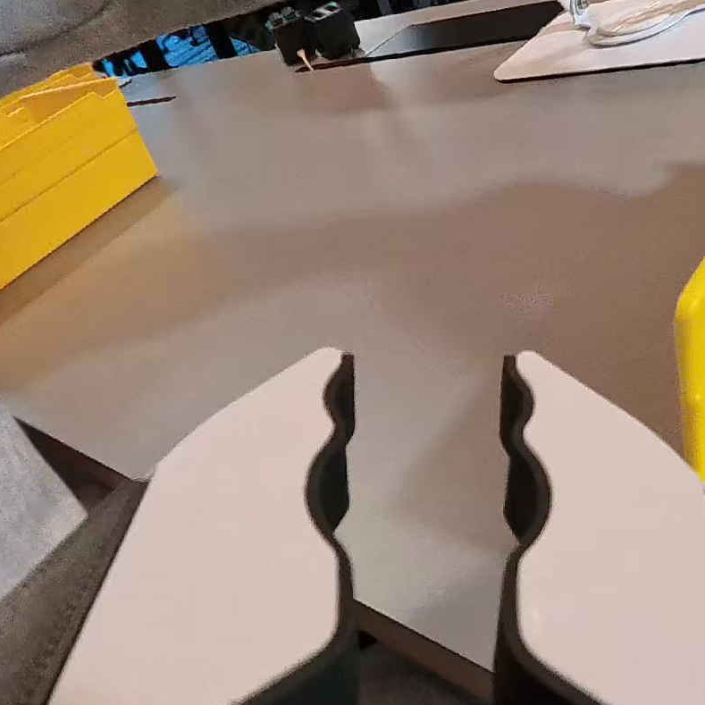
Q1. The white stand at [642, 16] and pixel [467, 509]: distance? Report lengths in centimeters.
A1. 53.2

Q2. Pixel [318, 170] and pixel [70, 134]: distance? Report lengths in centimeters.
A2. 26.6

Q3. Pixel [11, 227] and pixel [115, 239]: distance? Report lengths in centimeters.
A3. 9.4

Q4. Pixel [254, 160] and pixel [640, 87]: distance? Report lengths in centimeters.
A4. 38.4

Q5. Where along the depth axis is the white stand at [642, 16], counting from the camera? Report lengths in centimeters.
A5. 62.0

